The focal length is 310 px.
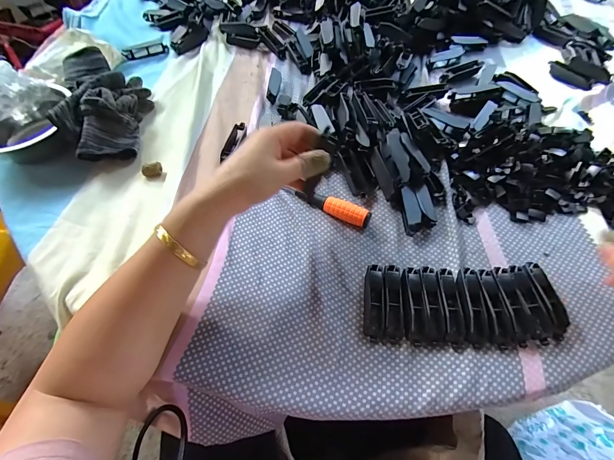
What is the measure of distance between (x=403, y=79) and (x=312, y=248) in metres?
0.329

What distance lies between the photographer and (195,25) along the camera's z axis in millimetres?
579

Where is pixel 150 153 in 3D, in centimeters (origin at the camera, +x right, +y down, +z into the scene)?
(-21.8, -10.7, 43.0)

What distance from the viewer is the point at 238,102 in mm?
488

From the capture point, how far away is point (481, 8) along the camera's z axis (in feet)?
1.810

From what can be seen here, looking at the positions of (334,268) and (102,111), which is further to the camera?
(102,111)

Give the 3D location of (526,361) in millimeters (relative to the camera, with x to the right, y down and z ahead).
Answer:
(202, 121, 283)

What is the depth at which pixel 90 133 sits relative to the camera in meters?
0.400

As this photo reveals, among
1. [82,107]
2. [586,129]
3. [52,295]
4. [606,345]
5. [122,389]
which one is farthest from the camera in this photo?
[586,129]

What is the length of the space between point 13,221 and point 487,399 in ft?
1.850

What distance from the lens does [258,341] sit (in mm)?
297

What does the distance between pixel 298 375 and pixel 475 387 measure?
0.519ft

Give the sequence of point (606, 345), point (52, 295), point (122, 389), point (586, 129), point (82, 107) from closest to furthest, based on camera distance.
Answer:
1. point (122, 389)
2. point (606, 345)
3. point (52, 295)
4. point (82, 107)
5. point (586, 129)

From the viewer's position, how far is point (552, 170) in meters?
0.378

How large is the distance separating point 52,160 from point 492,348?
57.3cm

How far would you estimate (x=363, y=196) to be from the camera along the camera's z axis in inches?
14.88

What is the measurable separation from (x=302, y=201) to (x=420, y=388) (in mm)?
233

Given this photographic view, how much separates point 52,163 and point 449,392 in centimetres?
54.4

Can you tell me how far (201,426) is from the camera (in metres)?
0.328

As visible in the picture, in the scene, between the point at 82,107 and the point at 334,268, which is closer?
the point at 334,268

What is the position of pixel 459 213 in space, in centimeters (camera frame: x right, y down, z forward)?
(18.1, -2.0, 36.3)

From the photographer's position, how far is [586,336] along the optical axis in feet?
0.971
